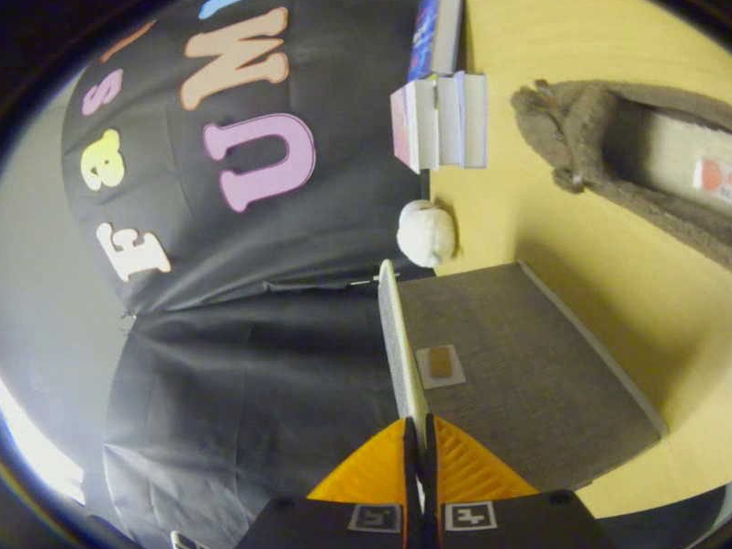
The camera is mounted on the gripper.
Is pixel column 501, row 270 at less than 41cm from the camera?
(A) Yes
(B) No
(A) Yes

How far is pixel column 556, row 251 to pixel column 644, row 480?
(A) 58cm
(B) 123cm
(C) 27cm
(C) 27cm

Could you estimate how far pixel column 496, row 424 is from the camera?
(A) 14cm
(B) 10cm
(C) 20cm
(A) 14cm

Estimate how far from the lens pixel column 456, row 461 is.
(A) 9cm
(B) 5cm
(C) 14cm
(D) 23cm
(A) 9cm

